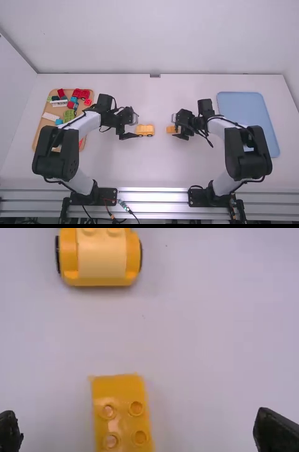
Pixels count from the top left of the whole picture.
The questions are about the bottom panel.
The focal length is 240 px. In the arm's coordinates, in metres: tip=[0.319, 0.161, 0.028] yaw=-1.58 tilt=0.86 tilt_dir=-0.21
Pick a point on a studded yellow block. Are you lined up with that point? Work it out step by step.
Studded yellow block: at (123, 428)
Spot straight below the gripper: (120, 426)
Offset right in the picture ≈ 0.001 m
Offset up in the picture ≈ -0.002 m
Picture right, in the arm's axes = (cos(yaw), sin(yaw)) = (cos(-1.58), sin(-1.58)) = (-0.009, -1.000)
Picture up, in the arm's axes = (-sin(yaw), cos(yaw)) = (1.000, -0.009)
Move = offset right × picture right + offset up × picture up = 0.001 × (-0.009, -1.000) + (-0.002) × (1.000, -0.009) = (-0.002, -0.001) m
New position = tip + move = (0.319, 0.161) + (-0.002, -0.001) = (0.317, 0.160) m
Distance to move = √((-0.002)² + (-0.001)²) = 0.002 m
Lined up (within 0.02 m)? 0.002 < 0.02, so yes
